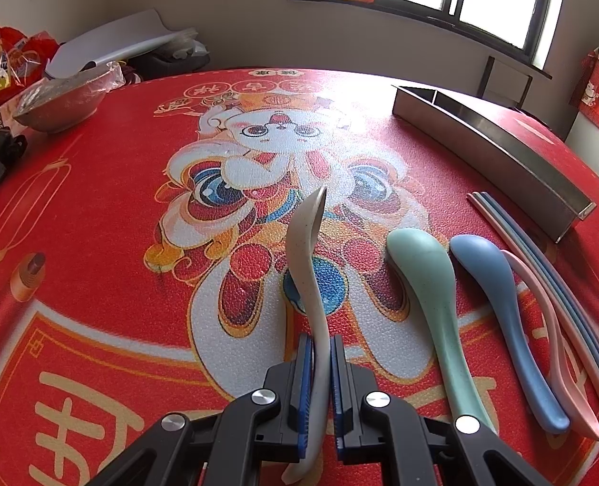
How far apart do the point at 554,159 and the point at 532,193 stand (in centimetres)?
32.3

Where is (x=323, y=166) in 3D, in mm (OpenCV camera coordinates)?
(20, -64, 240)

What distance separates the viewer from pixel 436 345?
0.420ft

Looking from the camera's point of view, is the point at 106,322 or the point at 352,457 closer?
the point at 352,457

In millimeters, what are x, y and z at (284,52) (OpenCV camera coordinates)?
(-77, -816, 1056)

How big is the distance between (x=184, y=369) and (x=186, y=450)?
67 mm

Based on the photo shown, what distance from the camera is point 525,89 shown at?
3.834ft

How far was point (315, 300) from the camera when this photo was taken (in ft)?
0.403

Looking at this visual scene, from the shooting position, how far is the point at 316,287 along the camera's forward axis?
12.6cm

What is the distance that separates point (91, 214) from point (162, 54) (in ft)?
2.951

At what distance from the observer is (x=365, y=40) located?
1.039 metres

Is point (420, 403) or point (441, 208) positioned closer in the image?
point (420, 403)

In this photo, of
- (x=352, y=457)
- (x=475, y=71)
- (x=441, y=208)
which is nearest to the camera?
(x=352, y=457)

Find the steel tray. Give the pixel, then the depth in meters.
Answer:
(487, 141), 0.241 meters

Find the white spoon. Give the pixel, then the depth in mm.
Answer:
[309,265], 129 mm

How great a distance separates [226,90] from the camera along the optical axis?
1.286ft

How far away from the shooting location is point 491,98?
123.4 centimetres

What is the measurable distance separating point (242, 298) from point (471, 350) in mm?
125

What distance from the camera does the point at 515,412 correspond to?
0.102 meters
